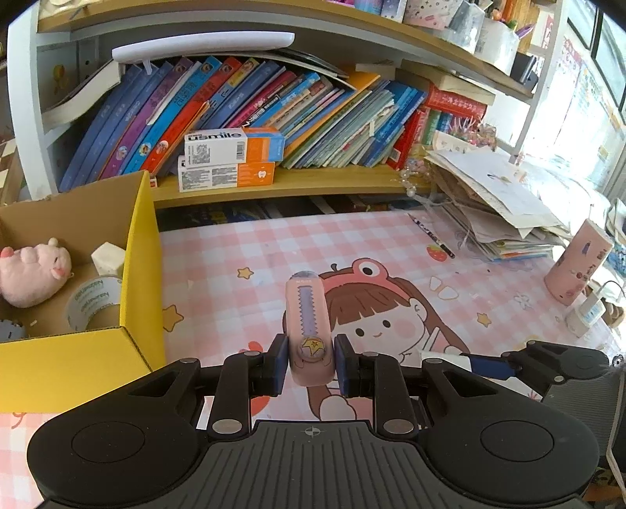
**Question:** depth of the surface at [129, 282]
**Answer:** It's roughly 16.7cm from the lens.

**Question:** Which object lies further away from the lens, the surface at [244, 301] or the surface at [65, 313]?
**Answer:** The surface at [244, 301].

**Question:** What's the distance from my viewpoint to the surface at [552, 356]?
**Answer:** Somewhere near 15.4cm.

